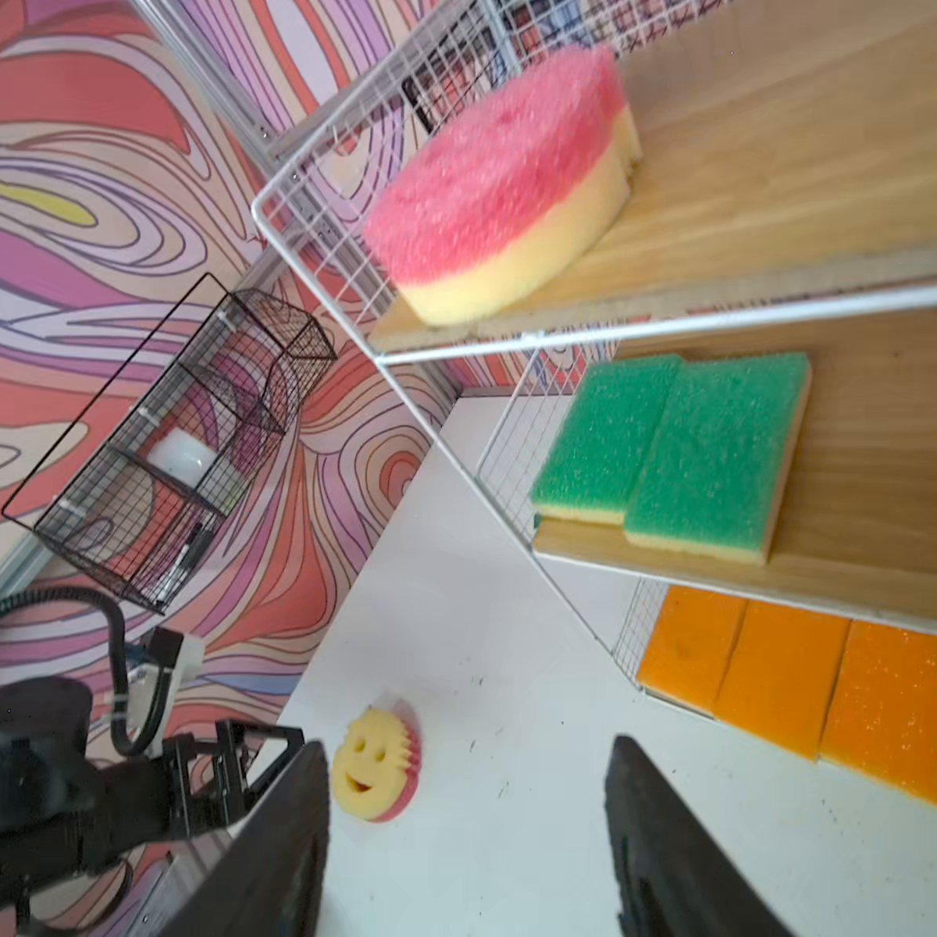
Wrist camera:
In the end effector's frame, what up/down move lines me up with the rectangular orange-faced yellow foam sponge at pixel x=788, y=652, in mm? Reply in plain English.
The up/down offset of the rectangular orange-faced yellow foam sponge at pixel x=788, y=652 from the tool axis, in the end effector's frame, is 224 mm down.

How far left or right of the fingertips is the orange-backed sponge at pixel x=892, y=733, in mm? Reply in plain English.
The left/right gap between the gripper fingers and the orange-backed sponge at pixel x=892, y=733 measures 298 mm to the right.

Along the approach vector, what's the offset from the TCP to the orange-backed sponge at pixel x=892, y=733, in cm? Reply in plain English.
Measured along the approach axis, the fingertips are short of the orange-backed sponge at pixel x=892, y=733 by 17.7 cm.

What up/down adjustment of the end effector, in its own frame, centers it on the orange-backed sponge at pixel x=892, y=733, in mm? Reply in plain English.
In the end effector's frame, the vertical correction needed to align with the orange-backed sponge at pixel x=892, y=733 is 224 mm down.

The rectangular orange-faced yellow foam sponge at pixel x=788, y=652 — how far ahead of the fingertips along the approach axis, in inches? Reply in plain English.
To be level with the rectangular orange-faced yellow foam sponge at pixel x=788, y=652, the gripper must still advance 9.7 in.

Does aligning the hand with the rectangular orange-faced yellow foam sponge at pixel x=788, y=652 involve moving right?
yes

